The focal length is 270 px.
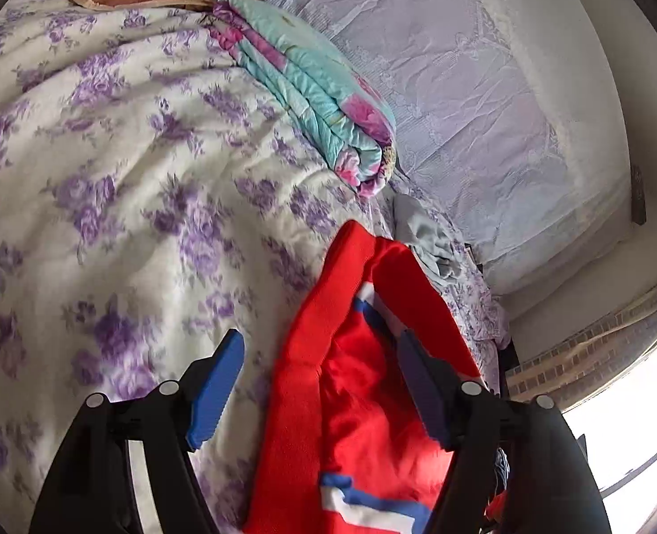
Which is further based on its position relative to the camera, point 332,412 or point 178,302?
point 332,412

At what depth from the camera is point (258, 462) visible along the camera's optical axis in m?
0.117

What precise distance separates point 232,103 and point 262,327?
24.1 cm

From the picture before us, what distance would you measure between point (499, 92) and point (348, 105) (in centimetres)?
61.2

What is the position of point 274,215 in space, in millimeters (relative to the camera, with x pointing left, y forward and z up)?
(48, 241, 46)

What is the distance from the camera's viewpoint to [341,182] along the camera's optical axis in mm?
419

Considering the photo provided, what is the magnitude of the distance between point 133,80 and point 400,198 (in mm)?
643

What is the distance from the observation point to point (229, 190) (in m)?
0.202

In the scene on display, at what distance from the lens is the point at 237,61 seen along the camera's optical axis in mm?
323

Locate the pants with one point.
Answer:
(358, 401)

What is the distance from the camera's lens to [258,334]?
0.544ft

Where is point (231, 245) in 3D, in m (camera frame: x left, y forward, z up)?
(0.067, 0.182, 0.015)

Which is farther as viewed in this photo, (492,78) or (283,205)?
(492,78)

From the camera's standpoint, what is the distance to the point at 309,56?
0.332m

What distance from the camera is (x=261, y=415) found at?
13.6cm

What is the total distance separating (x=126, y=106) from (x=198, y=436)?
8.00 inches

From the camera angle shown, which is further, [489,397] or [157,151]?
[157,151]

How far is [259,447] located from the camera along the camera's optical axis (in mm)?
123
